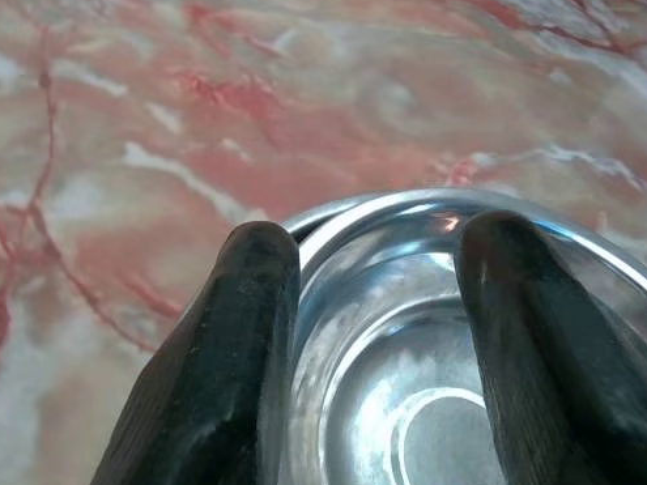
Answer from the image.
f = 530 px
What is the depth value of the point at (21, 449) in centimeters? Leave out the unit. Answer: 14.9
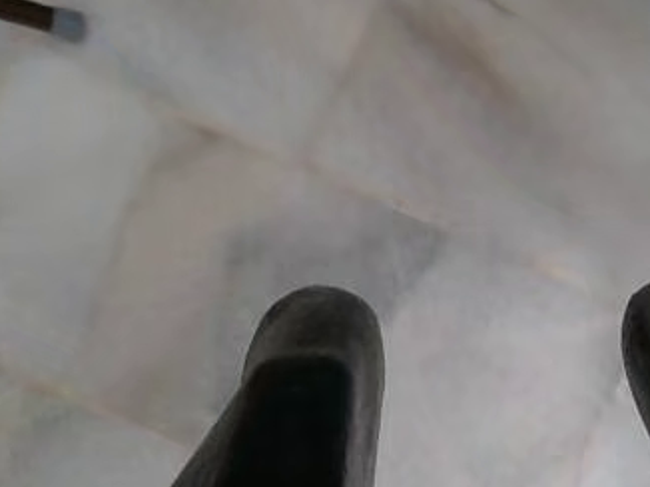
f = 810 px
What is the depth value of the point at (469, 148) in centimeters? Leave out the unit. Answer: 68.9
